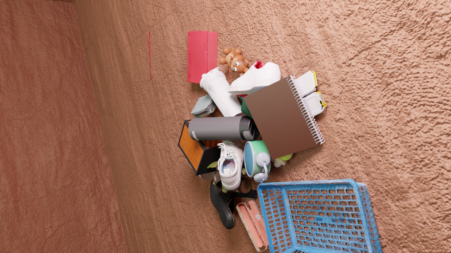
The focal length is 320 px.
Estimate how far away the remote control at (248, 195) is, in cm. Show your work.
Edges: (231, 192), (257, 194)
Actual size across the line of sight ≈ 9.9 cm
Size in pixels = √((257 − 231)² + (194 − 192)²) = 26 px
Distance = focal length × actual size ÷ size in pixels = 320 × 9.9 ÷ 26 = 121.8 cm
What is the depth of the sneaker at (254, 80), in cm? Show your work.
Edges: (228, 90), (279, 67)
Actual size across the line of sight ≈ 18.3 cm
Size in pixels = √((279 − 228)² + (90 − 67)²) = 56 px
Distance = focal length × actual size ÷ size in pixels = 320 × 18.3 ÷ 56 = 104.6 cm
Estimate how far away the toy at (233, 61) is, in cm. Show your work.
Edges: (220, 57), (247, 69)
Actual size across the line of sight ≈ 10.6 cm
Size in pixels = √((247 − 220)² + (69 − 57)²) = 30 px
Distance = focal length × actual size ÷ size in pixels = 320 × 10.6 ÷ 30 = 113.1 cm
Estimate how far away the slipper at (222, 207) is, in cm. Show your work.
Edges: (212, 180), (235, 224)
Actual size across the line of sight ≈ 20.2 cm
Size in pixels = √((235 − 212)² + (224 − 180)²) = 50 px
Distance = focal length × actual size ÷ size in pixels = 320 × 20.2 ÷ 50 = 129.3 cm
